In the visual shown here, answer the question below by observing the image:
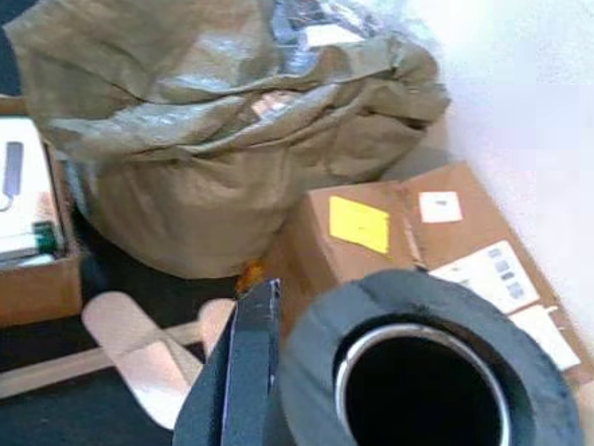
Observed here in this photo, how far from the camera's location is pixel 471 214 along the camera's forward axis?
0.837m

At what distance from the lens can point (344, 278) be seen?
707mm

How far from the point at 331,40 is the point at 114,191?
37.9 centimetres

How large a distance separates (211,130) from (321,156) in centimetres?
17.9

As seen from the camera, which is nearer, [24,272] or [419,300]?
[419,300]

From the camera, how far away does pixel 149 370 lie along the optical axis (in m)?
0.845

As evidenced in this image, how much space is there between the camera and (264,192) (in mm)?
764

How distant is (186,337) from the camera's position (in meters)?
0.895

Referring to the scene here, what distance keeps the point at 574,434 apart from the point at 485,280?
0.775 m

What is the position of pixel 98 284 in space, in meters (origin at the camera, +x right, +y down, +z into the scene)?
(-0.335, 0.103, 0.898)

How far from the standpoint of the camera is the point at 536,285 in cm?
79.9

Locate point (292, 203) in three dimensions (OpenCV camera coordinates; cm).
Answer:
(-0.7, -2.9, 78.7)

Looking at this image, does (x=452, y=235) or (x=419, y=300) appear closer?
(x=419, y=300)

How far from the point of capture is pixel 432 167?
3.074ft

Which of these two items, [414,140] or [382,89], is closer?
[382,89]

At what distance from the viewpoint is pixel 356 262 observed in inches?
28.63

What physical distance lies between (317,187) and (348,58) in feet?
0.621
